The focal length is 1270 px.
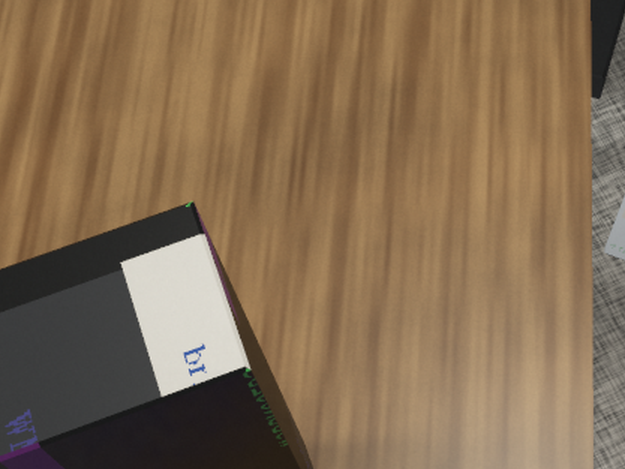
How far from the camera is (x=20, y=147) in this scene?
47.1cm

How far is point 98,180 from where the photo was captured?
0.46 m

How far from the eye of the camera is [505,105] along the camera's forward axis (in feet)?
1.49

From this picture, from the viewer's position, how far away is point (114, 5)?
0.49m

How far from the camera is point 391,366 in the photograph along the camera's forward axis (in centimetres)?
41.6

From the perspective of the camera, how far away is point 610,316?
73.1 centimetres

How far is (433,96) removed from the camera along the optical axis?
0.46m
